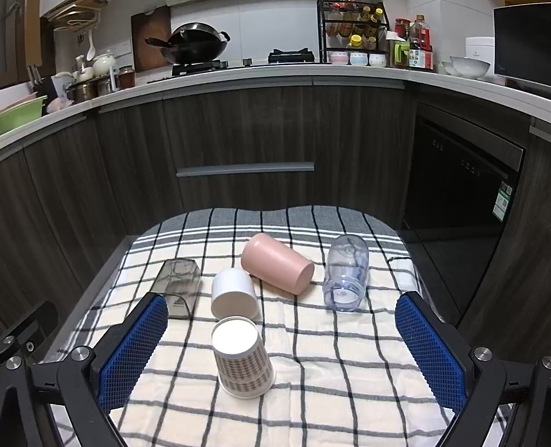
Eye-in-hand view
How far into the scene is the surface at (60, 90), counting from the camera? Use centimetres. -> Approximately 117.9 centimetres.
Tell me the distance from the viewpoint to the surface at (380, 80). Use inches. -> The surface at (380, 80) sits about 35.2 inches away.
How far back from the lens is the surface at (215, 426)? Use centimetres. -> Looks like 25.8 centimetres.
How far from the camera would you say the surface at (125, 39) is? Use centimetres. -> I'd say 126.3 centimetres.
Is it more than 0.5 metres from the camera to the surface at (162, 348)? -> No
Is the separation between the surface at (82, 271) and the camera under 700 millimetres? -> No
